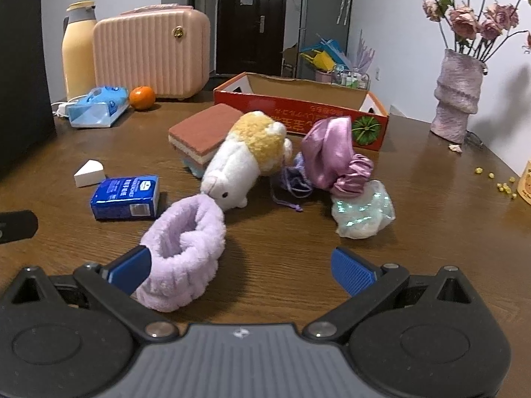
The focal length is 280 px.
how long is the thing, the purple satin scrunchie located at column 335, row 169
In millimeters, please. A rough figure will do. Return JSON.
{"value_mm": 82}
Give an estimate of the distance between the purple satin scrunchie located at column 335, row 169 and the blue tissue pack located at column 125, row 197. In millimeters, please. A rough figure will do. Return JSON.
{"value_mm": 221}
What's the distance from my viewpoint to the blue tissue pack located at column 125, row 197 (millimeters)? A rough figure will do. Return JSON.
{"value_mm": 281}
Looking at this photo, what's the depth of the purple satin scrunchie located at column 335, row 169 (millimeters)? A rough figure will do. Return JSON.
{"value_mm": 262}
